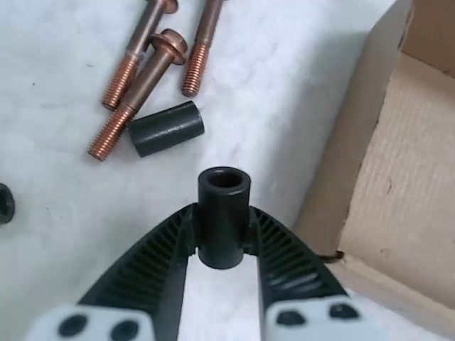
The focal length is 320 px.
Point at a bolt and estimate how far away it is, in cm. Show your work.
Position in the image: (169, 44)
Edges: (111, 151), (177, 33)
Size in the image = √((177 − 111)² + (151 − 33)²) = 135 px
True size ≈ 6.9 cm
Depth = focal length × true size / size in the image = 320 × 6.9 / 135 = 16.4 cm
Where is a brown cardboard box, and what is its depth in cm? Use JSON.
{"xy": [379, 202], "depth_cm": 17.8}
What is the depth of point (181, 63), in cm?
17.5
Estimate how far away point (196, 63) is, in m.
0.17
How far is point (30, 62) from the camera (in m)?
0.16
